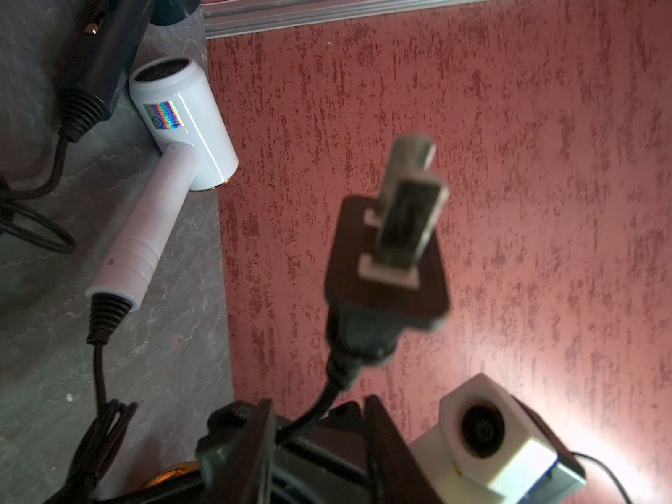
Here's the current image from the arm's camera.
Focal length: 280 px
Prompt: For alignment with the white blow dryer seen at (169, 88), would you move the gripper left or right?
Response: left

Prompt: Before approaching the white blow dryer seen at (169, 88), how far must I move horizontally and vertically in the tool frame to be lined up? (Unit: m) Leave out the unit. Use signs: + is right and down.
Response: (-0.14, -0.09)

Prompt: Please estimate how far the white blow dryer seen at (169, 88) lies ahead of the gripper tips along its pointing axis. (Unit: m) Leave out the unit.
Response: 0.23

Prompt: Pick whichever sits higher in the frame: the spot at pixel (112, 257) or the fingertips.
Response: the spot at pixel (112, 257)

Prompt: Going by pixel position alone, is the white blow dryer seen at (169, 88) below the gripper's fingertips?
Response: no

